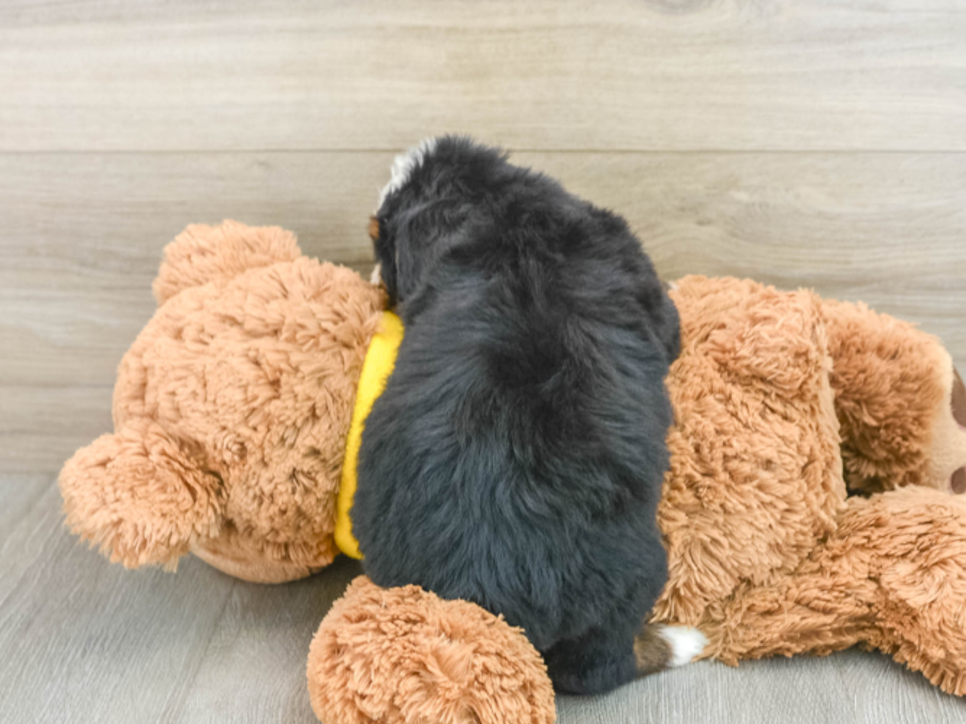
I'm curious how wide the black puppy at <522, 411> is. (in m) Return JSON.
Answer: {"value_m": 0.144}
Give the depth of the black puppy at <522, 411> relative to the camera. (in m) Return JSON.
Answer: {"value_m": 0.550}
